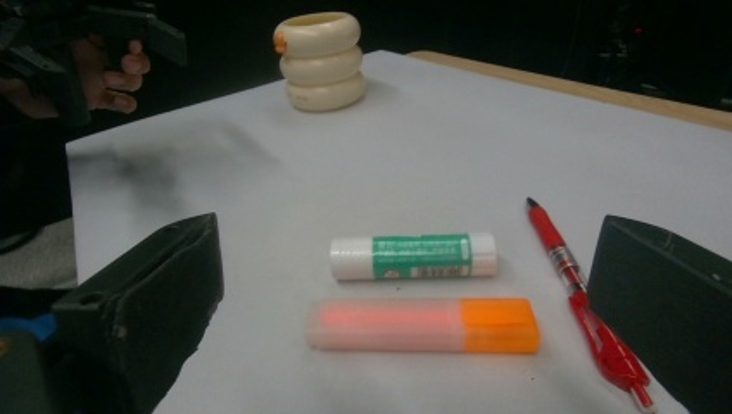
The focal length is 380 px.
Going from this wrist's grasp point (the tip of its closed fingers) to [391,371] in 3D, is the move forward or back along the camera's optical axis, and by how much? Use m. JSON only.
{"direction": "forward", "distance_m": 0.070}

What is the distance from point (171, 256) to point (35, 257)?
178.5 centimetres

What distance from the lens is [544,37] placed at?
140.2 cm

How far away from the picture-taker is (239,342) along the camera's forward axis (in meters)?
0.206

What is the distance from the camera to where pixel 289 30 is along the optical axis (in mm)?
422

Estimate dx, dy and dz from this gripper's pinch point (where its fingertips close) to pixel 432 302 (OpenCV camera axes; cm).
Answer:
(2.6, 4.4, 8.3)

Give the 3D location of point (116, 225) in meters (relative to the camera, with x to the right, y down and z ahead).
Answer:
(-0.207, 0.015, 0.310)

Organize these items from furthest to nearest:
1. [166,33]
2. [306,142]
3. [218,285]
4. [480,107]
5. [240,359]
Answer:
[480,107] > [306,142] > [166,33] > [240,359] > [218,285]

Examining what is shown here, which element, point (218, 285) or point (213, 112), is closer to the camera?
point (218, 285)

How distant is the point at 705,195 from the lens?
26.4 centimetres

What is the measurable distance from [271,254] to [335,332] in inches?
3.68

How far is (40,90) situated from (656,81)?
2.238m

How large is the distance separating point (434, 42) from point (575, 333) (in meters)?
1.506

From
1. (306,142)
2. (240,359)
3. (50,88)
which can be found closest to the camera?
(240,359)

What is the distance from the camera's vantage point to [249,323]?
0.706ft

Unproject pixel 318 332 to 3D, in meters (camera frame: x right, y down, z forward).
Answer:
(-0.024, 0.064, 0.190)

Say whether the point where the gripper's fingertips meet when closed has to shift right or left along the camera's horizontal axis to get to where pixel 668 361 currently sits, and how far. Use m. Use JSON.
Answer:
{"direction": "right", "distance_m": 0.048}

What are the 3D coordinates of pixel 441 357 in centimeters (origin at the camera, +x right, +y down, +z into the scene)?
(3.8, 7.5, 18.6)

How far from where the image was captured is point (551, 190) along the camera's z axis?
0.287 m

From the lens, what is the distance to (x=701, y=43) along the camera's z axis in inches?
57.11

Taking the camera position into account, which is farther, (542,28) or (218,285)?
(542,28)

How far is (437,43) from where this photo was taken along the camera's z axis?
4.979 ft

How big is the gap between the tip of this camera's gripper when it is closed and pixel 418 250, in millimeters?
107

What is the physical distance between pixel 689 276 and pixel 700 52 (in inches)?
77.92

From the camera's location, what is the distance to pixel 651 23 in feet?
5.434

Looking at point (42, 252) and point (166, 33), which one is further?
point (42, 252)
